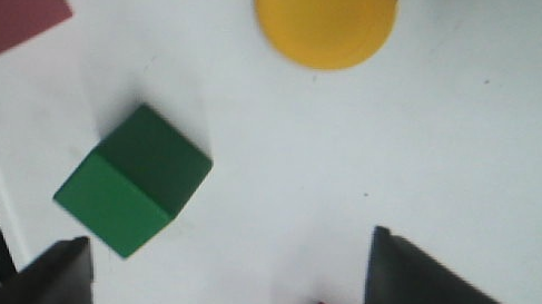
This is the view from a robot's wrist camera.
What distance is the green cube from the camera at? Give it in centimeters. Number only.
24.1

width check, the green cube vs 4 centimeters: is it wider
yes

